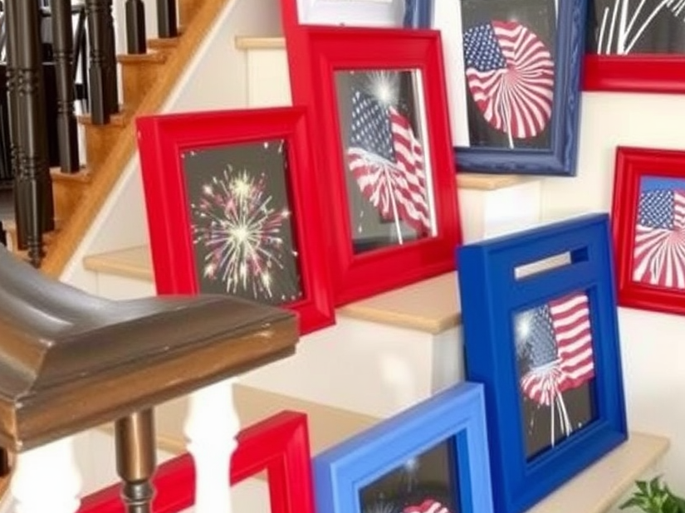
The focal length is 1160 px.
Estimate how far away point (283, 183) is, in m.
1.212
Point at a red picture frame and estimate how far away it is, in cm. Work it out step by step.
Location: (392, 173)
Edge pixels: (372, 32), (394, 287)
Apparent size = √((394 − 372)² + (287 − 32)²) = 256 px
Actual size ≈ 28.5 cm
Distance from the camera = focal length × actual size / apparent size = 1160 × 28.5 / 256 = 129.1 cm
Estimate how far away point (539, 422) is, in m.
1.218
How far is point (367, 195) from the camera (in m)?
1.276
